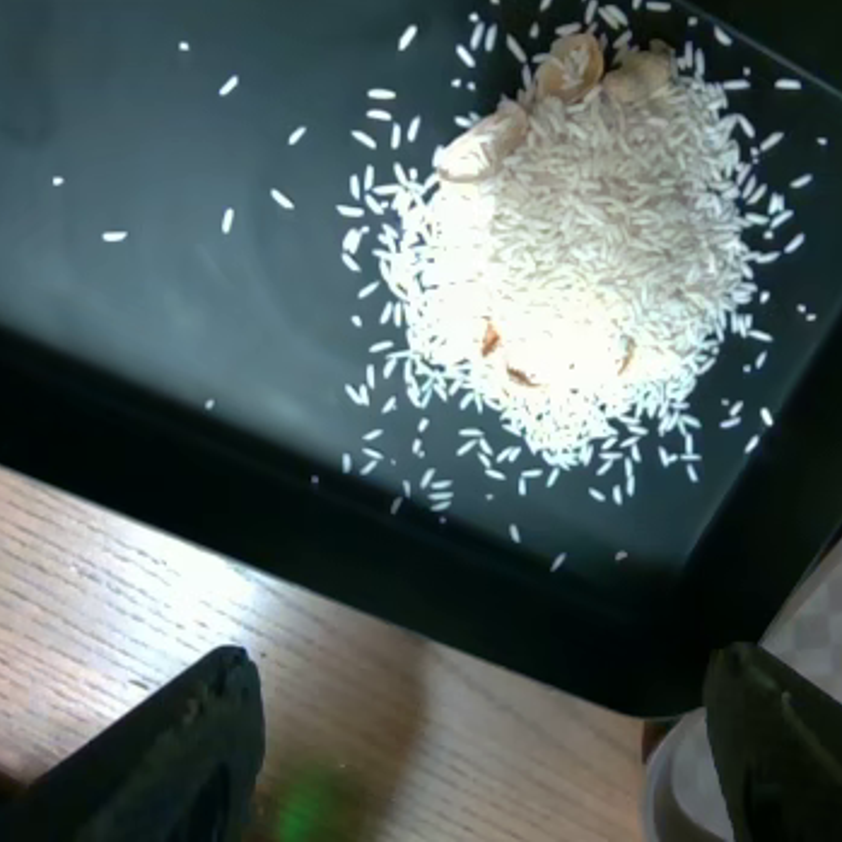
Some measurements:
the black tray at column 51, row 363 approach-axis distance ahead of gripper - 136 millimetres.
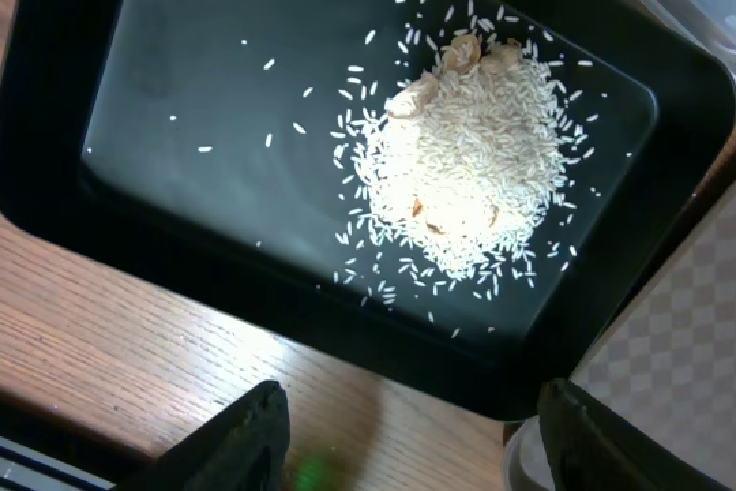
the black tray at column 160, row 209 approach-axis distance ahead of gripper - 136 millimetres.
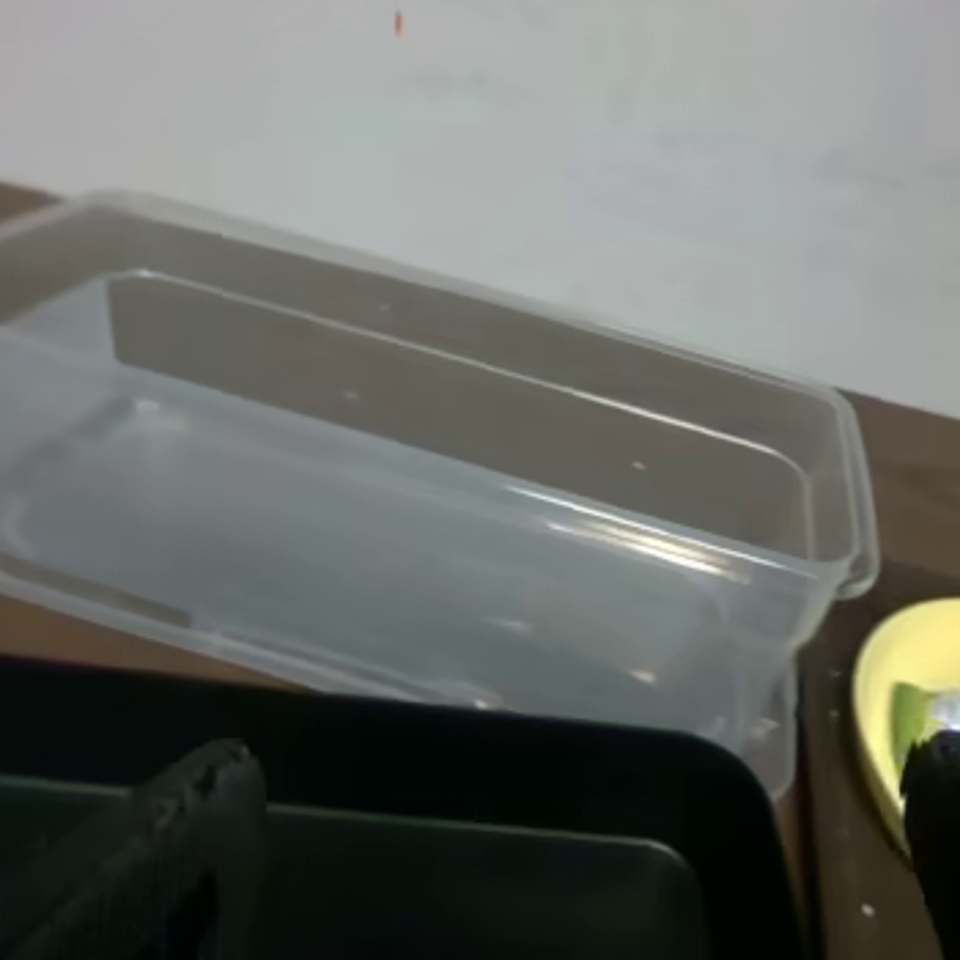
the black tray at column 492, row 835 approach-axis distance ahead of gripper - 123 millimetres.
